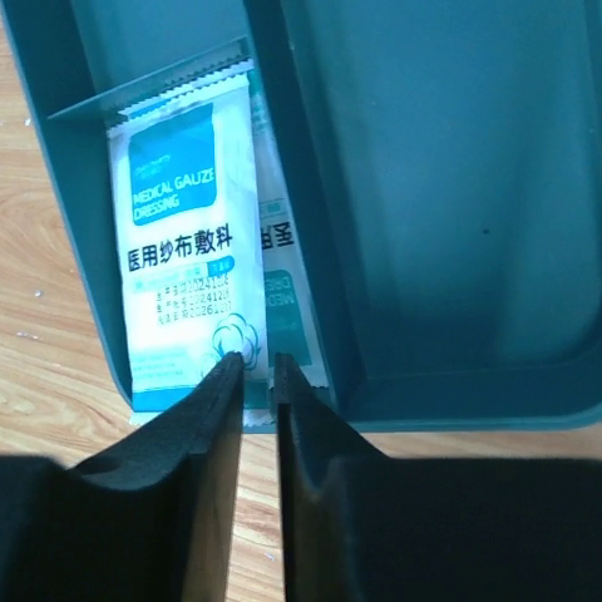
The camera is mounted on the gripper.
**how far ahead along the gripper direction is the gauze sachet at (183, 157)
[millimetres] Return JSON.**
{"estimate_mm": 58}

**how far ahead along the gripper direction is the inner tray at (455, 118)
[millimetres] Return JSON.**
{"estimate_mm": 45}

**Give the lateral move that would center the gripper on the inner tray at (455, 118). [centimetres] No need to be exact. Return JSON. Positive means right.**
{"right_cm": 5}

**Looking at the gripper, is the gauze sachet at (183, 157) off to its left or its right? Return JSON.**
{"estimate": "left"}

